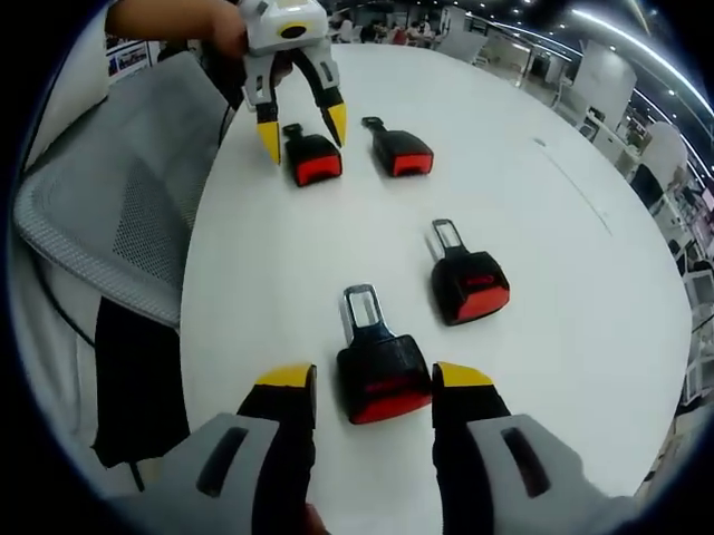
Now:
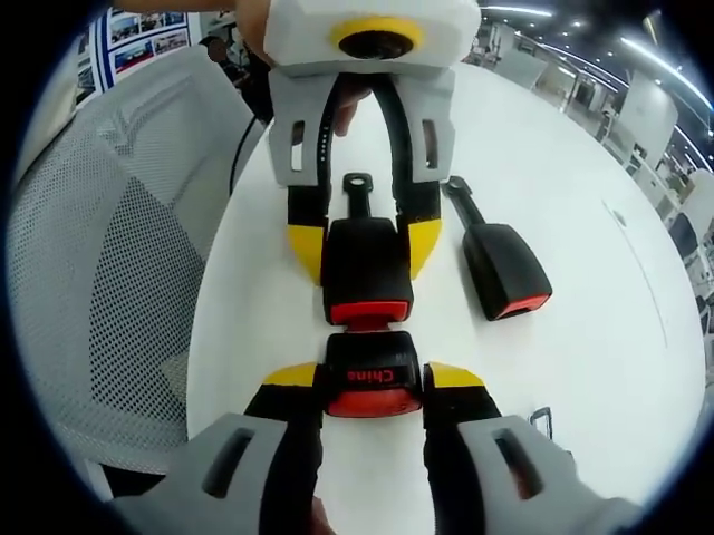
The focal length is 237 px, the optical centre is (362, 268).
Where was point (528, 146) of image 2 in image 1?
[442, 99]
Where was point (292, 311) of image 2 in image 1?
[262, 193]
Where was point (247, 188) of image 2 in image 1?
[227, 146]
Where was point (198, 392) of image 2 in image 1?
[196, 249]
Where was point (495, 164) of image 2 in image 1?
[407, 111]
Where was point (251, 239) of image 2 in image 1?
[234, 168]
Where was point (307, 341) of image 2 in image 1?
[270, 203]
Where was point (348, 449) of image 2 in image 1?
[295, 254]
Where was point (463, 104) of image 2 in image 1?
[391, 78]
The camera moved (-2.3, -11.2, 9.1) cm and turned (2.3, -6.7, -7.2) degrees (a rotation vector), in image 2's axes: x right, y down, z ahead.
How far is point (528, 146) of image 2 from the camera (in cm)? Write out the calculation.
In image 1: (442, 99)
Lens distortion: too large to triangulate
Depth by eye: about 29.2 cm
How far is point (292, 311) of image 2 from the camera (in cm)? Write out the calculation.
In image 1: (262, 193)
Lens distortion: too large to triangulate
Depth by eye: about 15.3 cm
